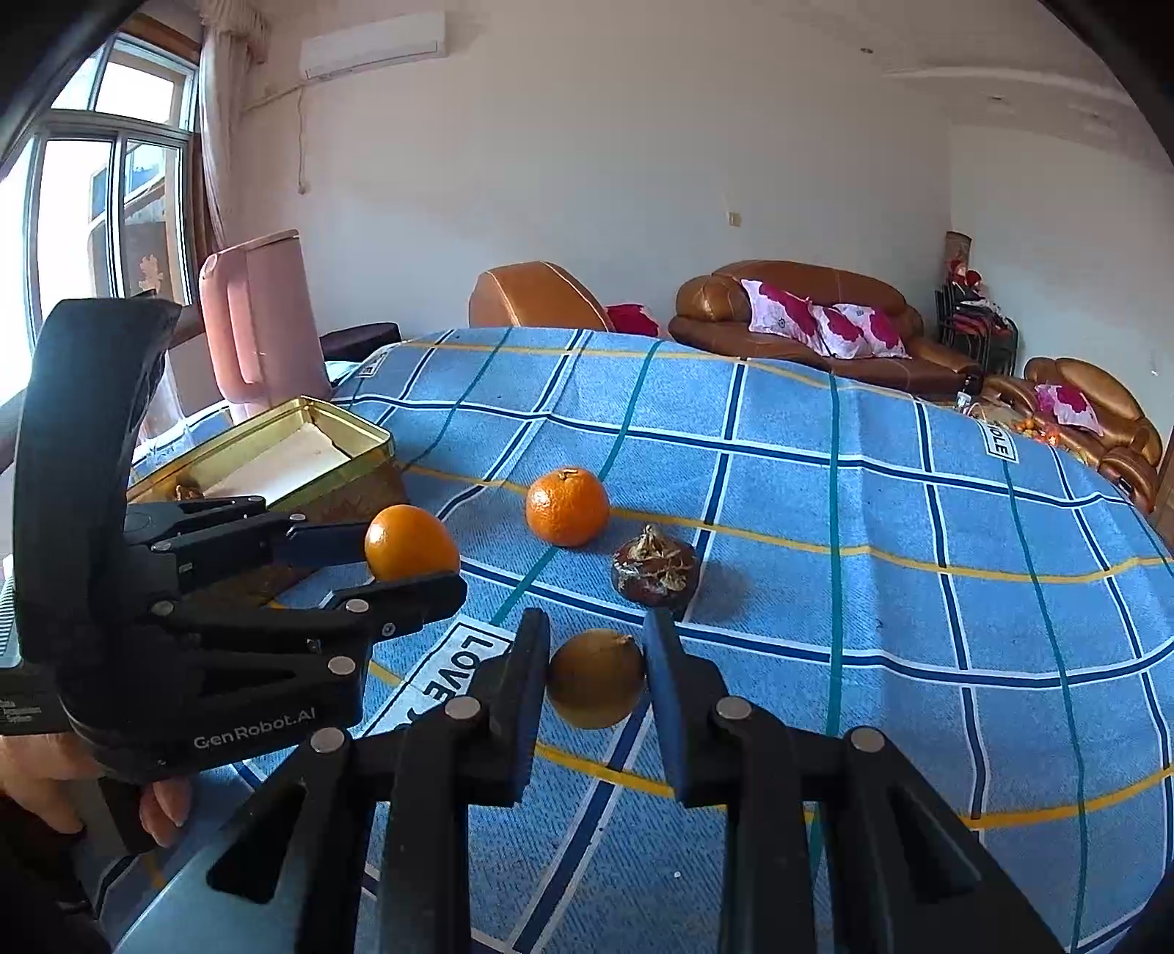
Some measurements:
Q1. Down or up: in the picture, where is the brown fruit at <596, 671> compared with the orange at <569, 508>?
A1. down

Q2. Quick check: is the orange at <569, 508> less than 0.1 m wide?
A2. yes

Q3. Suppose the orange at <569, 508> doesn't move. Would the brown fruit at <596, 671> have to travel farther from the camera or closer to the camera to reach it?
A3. farther

